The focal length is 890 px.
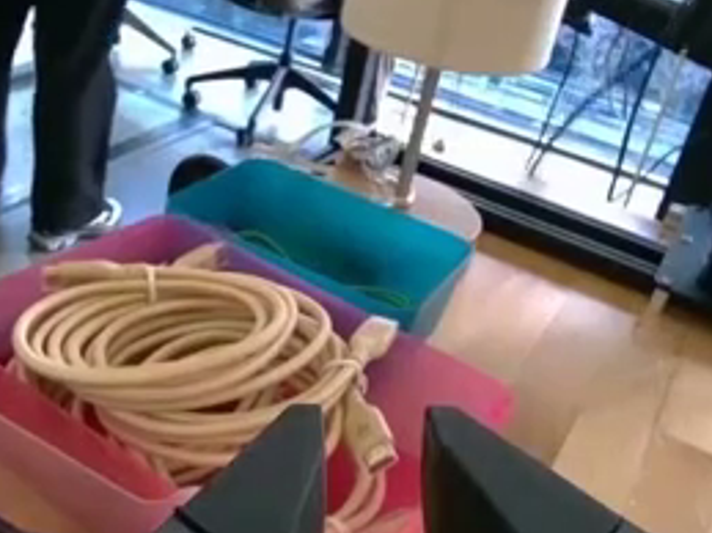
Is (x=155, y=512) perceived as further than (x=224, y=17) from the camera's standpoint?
No

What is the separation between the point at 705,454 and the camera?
0.587 m

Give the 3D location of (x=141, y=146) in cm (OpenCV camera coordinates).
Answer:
(-69.8, -38.6, 284.5)

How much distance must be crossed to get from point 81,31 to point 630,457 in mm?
1529

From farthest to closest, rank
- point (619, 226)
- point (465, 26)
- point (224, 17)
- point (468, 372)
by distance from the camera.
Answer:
1. point (224, 17)
2. point (619, 226)
3. point (465, 26)
4. point (468, 372)

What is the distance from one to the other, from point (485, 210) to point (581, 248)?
0.091 m

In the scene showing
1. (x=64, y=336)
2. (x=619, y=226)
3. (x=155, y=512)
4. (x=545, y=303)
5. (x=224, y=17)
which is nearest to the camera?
(x=155, y=512)

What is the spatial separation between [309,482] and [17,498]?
0.372 metres

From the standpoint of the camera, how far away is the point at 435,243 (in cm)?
63.1

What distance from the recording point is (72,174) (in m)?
1.949

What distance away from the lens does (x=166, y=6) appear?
370.6 centimetres

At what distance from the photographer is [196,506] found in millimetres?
75

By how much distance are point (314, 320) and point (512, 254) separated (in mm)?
371

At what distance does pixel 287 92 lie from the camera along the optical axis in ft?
10.398

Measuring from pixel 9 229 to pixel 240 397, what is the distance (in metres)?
2.079

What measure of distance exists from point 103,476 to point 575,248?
518 millimetres

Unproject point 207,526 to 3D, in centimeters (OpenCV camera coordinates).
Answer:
(-1.2, 2.1, 7.1)

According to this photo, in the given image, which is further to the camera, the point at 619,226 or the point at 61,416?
the point at 619,226

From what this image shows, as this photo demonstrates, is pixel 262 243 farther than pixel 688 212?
No

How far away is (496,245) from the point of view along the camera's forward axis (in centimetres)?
79.4

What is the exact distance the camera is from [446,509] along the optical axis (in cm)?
9.0

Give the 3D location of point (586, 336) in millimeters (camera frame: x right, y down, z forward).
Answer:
(174, 54, 691)

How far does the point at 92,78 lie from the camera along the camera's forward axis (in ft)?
6.056
